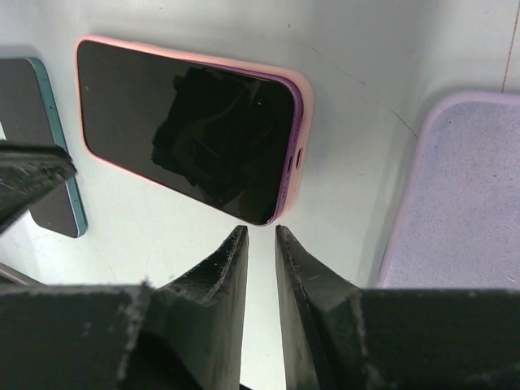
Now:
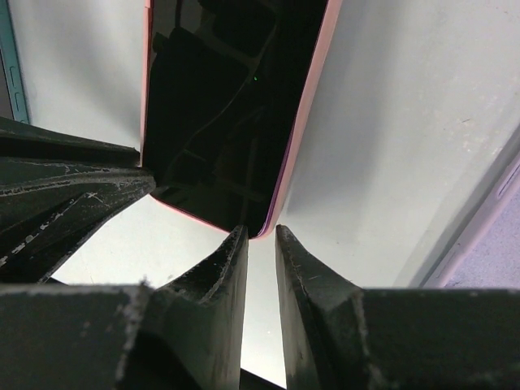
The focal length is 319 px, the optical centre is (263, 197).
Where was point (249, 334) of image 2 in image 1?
[253, 358]
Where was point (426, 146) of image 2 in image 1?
[340, 196]
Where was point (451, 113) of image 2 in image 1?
[349, 170]
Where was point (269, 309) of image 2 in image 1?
[263, 336]
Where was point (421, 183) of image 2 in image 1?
[344, 224]
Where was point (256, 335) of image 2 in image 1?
[259, 359]
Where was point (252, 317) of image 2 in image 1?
[252, 343]
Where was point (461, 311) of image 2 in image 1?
on the gripper
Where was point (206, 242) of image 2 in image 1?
hidden
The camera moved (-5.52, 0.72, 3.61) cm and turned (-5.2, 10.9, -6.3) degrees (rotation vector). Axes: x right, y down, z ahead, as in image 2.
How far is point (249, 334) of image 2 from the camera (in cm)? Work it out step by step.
Match in image 1: (253, 358)
Lens distortion: small
With the camera's turn undone = (253, 358) rotated by (5.2, -10.9, 6.3) degrees = (177, 322)
Shift in x = 177 - 249 = -72 px
Pixels from centre = 177 - 263 = -86 px
Depth = (focal length · move right - pixels from centre · move ahead) / shift = (319 · (-5.52) - (-86) · 3.61) / (-72) = (-1760.88 - (-310.46)) / (-72) = -1450.42 / (-72) = 20.1 cm
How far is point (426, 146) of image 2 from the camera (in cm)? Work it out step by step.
Match in image 1: (340, 196)
Lens distortion: small
With the camera's turn undone = (340, 196) rotated by (5.2, -10.9, 6.3) degrees = (279, 172)
Shift in x = 279 - 426 = -147 px
Pixels from centre = 279 - 263 = 16 px
Depth = (focal length · move right - pixels from centre · move ahead) / shift = (319 · (-5.52) - 16 · 3.61) / (-147) = (-1760.88 - 57.76) / (-147) = -1818.64 / (-147) = 12.4 cm
